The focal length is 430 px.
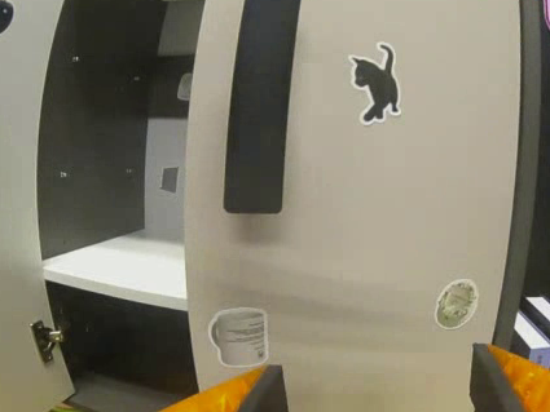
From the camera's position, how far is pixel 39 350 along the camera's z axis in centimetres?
42.8

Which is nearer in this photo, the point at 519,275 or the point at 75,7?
the point at 519,275

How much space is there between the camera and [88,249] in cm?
54.5

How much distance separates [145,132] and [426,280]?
0.590 metres

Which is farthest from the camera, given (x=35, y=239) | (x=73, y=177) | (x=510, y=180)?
(x=73, y=177)

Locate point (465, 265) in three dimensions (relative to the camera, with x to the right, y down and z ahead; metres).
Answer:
(0.147, 0.055, 0.296)

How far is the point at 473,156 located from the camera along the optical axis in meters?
0.282

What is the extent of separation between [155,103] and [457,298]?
624 millimetres

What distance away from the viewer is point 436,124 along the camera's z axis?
0.879ft

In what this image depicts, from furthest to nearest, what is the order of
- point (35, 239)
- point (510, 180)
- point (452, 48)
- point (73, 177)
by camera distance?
point (73, 177) > point (35, 239) > point (510, 180) > point (452, 48)

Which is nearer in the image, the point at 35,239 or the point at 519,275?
the point at 519,275

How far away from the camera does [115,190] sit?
2.094 ft

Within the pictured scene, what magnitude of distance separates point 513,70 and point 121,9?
57.2 centimetres

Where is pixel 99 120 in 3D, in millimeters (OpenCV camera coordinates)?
(-269, -137, 570)

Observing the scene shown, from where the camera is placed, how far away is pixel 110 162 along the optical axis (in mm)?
616

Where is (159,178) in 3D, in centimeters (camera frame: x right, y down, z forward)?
(-21.0, -5.3, 72.9)

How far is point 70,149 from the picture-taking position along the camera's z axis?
0.514 metres

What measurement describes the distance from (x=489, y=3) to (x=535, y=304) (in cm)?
51.3

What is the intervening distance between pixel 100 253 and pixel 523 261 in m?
0.505

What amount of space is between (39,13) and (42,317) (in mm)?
403

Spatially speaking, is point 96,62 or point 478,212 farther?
point 96,62

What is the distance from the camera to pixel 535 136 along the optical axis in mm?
293

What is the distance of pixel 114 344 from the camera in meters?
0.614
